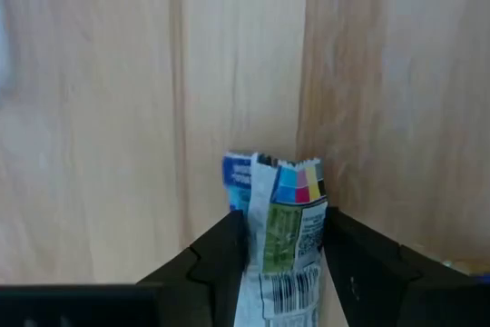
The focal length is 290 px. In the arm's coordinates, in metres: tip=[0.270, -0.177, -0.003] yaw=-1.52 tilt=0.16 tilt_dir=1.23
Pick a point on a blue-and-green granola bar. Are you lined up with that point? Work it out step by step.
Blue-and-green granola bar: pixel (277, 213)
Where the gripper would land: (280, 218)
Offset right in the picture: about 0.000 m
Offset up in the picture: about 0.008 m
Picture right, in the arm's axes = (cos(yaw), sin(yaw)) = (cos(-1.52), sin(-1.52)) = (0.051, -0.999)
Picture up, in the arm's axes = (-sin(yaw), cos(yaw)) = (0.999, 0.051)
Move = offset right * picture right + offset up * picture up = 0.000 * (0.051, -0.999) + 0.008 * (0.999, 0.051) = (0.008, 0.000) m
Target = tip + move = (0.270, -0.177) + (0.008, 0.000) = (0.278, -0.177) m
Length of the move = sqrt(0.008^2 + 0.000^2) = 0.008 m
Lined up (within 0.02 m)? 0.008 < 0.02, so yes
